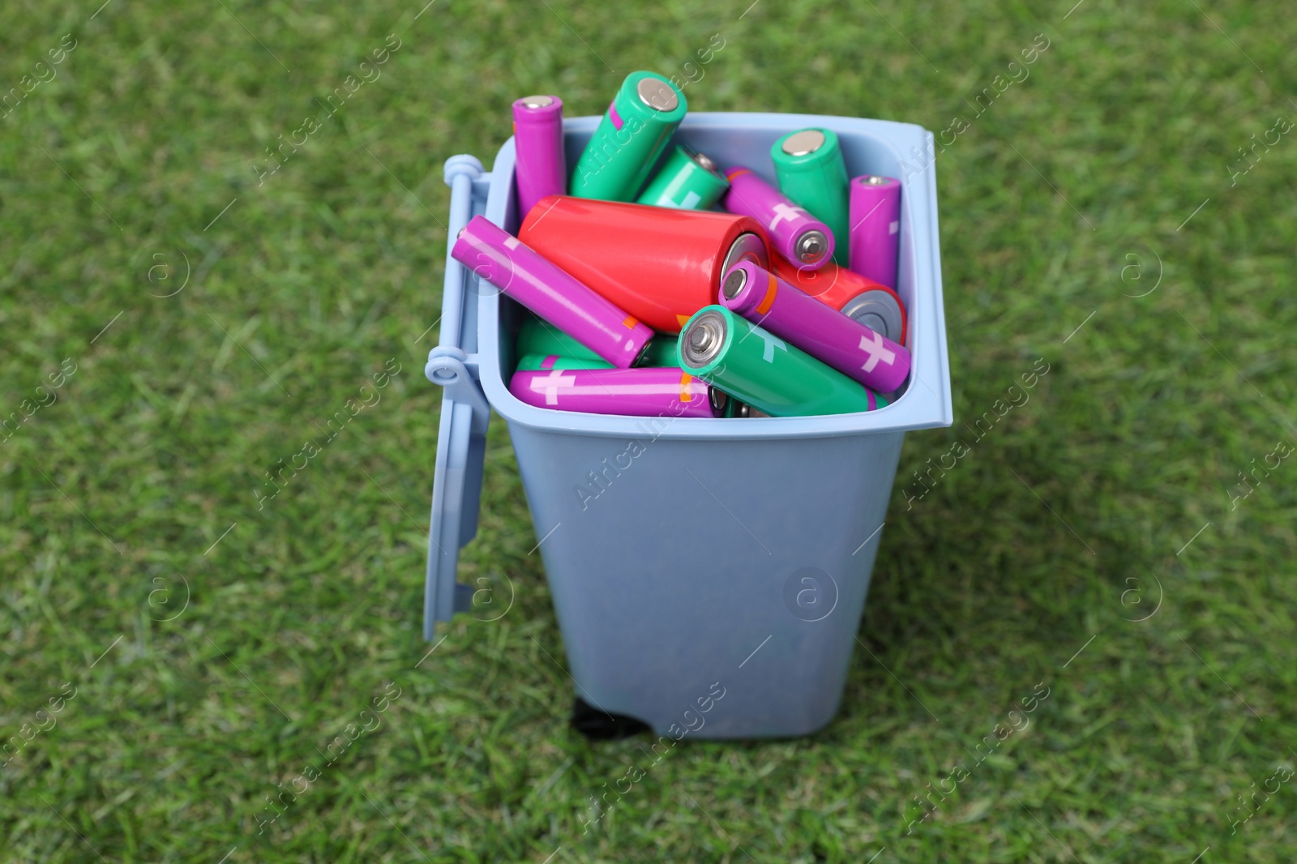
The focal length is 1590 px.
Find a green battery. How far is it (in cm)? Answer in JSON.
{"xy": [765, 369], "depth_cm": 33.1}
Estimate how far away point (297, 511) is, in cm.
50.9
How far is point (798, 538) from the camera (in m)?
0.371
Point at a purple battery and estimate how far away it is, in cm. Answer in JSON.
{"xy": [615, 392], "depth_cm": 34.5}
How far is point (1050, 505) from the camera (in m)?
0.509
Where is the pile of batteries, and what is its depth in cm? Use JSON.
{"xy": [693, 270], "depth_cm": 34.9}
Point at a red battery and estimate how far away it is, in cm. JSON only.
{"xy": [645, 252], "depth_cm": 35.5}
